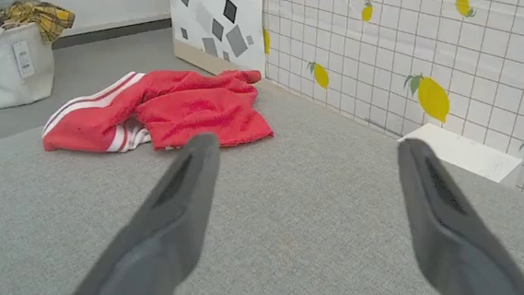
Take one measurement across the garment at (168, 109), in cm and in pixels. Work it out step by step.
Real size ≈ 21.0 cm
Edges: (52, 115), (253, 105)
Size in pixels = √((253 − 52)² + (115 − 105)²) = 201 px
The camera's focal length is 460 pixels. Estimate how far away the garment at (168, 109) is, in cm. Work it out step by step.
Depth = focal length × real size ÷ size in pixels = 460 × 21.0 ÷ 201 = 48.1 cm
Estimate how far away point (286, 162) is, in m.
0.44
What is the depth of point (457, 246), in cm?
7.7
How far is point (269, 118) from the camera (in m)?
0.54
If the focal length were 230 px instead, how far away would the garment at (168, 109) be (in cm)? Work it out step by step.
Depth = focal length × real size ÷ size in pixels = 230 × 21.0 ÷ 201 = 24.0 cm
